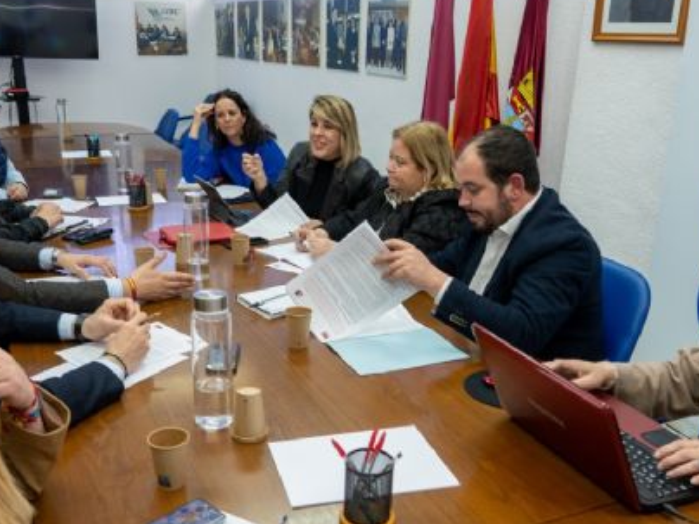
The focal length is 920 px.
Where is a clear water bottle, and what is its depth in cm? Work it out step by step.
Position in the image: (211, 358)
Edge pixels: (210, 291), (215, 429)
Apparent span = √((215 - 210)² + (429 - 291)²) = 138 px
Physical span ≈ 23.5 cm
Distance = focal length · physical span / apparent span = 920 · 23.5 / 138 = 156.7 cm
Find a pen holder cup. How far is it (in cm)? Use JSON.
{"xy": [367, 493], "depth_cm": 114.8}
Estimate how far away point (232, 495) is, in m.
1.24
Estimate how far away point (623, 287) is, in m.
1.84
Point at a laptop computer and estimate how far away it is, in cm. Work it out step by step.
Position in the image: (587, 429)
Edge pixels: (473, 329), (691, 500)
Apparent span = √((691 - 473)² + (500 - 329)²) = 277 px
Physical span ≈ 38.4 cm
Distance = focal length · physical span / apparent span = 920 · 38.4 / 277 = 127.5 cm
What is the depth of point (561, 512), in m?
1.22
